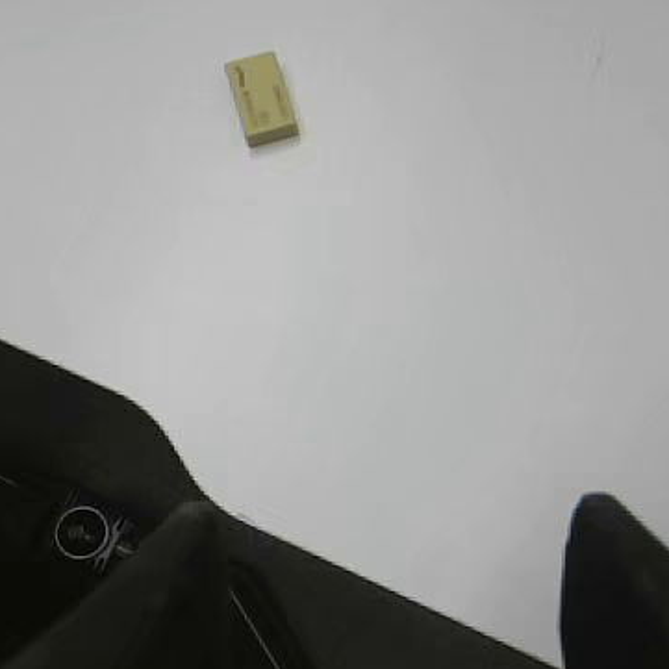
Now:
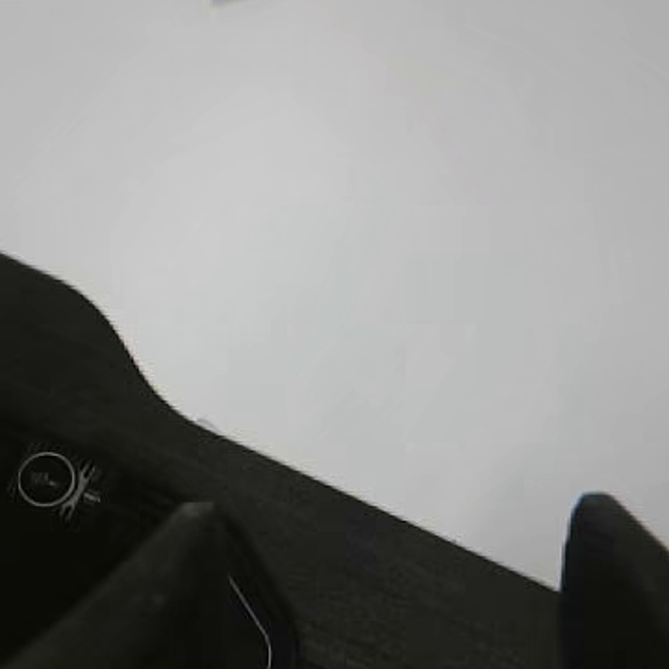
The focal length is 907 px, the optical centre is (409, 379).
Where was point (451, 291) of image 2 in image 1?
[454, 401]
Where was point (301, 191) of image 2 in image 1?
[325, 315]
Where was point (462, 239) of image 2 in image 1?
[463, 356]
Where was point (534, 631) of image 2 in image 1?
out of view
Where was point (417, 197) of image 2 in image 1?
[425, 319]
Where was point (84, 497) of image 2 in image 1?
[116, 549]
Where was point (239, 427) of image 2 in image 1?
[271, 519]
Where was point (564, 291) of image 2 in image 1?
[552, 401]
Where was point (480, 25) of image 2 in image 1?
[480, 170]
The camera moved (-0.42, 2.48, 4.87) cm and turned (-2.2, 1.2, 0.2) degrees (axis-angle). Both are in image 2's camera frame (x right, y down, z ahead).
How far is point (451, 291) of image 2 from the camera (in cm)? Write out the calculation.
Same point in image 1: (454, 401)
Lens distortion: small
With the camera's turn undone = (454, 401) rotated by (2.2, -1.2, -0.2) degrees = (435, 366)
Disparity in y = 366 - 291 = 75 px
Pixels from centre = 366 - 379 = -13 px
Depth = (focal length * move down - pixels from centre * move ahead) / disparity = (907 * 2.48 - (-13) * 4.87) / 75 = (2249.36 - (-63.31)) / 75 = 2312.67 / 75 = 30.8 cm
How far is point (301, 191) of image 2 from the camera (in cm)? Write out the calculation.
Same point in image 1: (325, 315)
Lens distortion: small
With the camera's turn undone = (325, 315) rotated by (2.2, -1.2, -0.2) degrees = (305, 280)
Disparity in y = 280 - 191 = 89 px
Pixels from centre = 280 - 379 = -99 px
Depth = (focal length * move down - pixels from centre * move ahead) / disparity = (907 * 2.48 - (-99) * 4.87) / 89 = (2249.36 - (-482.13)) / 89 = 2731.49 / 89 = 30.7 cm
